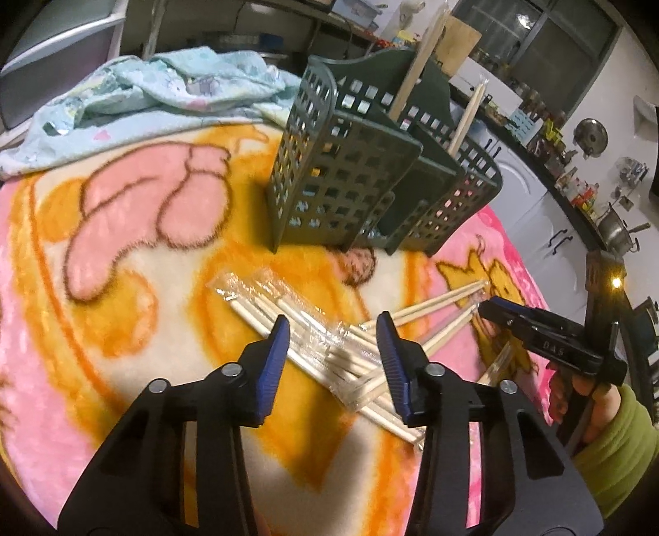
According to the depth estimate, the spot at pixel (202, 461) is 40 millimetres from the camera.
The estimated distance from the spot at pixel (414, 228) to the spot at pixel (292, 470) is 203 millimetres.
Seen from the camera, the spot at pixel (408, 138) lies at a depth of 129 millimetres.
